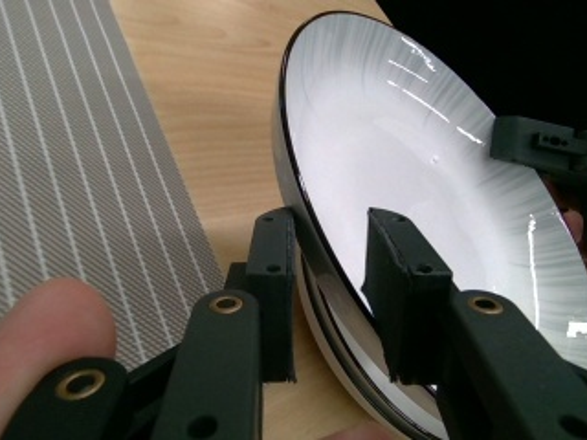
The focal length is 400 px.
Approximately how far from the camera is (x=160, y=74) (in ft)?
0.838

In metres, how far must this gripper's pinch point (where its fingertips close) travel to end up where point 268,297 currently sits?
0.041

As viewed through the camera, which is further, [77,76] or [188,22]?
[188,22]

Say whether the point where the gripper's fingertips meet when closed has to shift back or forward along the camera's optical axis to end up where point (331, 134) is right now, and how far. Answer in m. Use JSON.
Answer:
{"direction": "forward", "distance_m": 0.060}

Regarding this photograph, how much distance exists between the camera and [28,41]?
8.21 inches

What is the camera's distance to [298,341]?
0.209m

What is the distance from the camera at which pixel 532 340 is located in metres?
0.060

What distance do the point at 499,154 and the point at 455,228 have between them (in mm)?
49

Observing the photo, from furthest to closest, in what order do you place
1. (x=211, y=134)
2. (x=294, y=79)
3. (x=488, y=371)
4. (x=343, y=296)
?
(x=211, y=134), (x=294, y=79), (x=343, y=296), (x=488, y=371)

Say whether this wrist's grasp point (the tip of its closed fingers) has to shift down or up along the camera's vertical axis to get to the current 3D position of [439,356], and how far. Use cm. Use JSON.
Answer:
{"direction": "down", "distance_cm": 1.9}

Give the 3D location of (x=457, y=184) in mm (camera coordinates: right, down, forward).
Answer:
(89, -20, 216)

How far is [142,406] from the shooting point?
2.42 inches

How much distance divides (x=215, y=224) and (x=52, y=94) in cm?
10.5

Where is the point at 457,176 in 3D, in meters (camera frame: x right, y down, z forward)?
(0.090, -0.024, 0.217)

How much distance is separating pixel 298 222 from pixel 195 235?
116 millimetres

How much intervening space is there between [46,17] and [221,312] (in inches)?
9.47

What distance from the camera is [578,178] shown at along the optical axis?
0.703 feet

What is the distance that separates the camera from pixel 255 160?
265 millimetres

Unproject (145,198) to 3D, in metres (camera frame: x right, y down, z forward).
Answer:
(-0.074, -0.011, 0.201)

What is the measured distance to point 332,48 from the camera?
0.178 m

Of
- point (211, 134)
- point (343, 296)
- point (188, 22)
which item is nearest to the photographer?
point (343, 296)

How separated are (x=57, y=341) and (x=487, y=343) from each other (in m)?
0.064

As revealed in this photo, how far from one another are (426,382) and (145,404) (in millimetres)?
53

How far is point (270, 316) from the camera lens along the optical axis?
0.252 ft

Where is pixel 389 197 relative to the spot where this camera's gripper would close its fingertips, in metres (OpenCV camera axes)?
(0.034, -0.018, 0.069)

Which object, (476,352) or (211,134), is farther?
(211,134)
